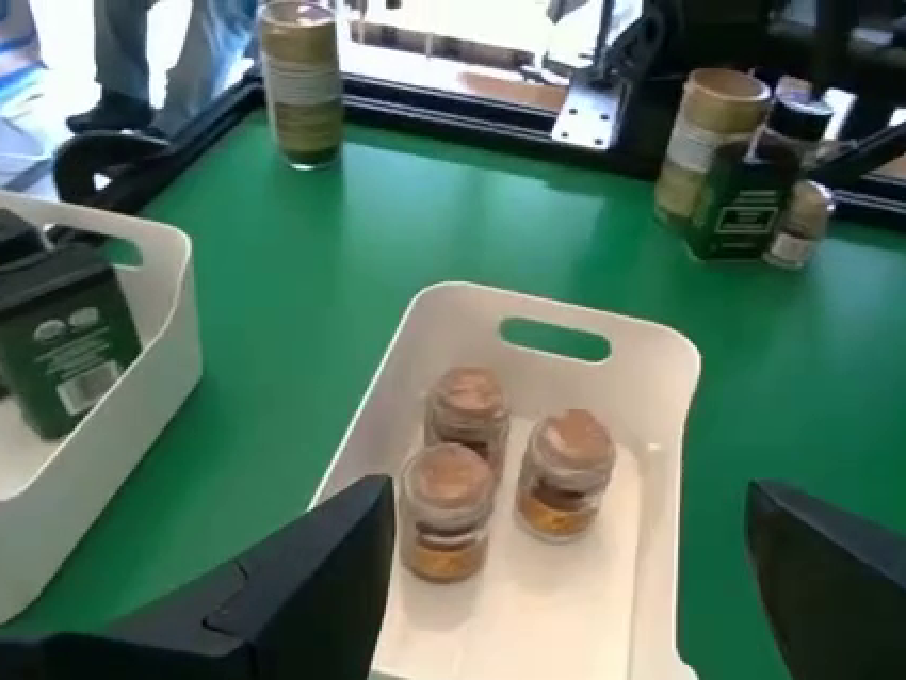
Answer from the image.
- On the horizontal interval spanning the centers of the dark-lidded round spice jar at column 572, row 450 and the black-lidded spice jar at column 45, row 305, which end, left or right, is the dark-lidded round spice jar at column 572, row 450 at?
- Right
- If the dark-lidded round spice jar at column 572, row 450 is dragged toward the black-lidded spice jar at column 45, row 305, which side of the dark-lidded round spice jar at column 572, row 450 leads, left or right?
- Left
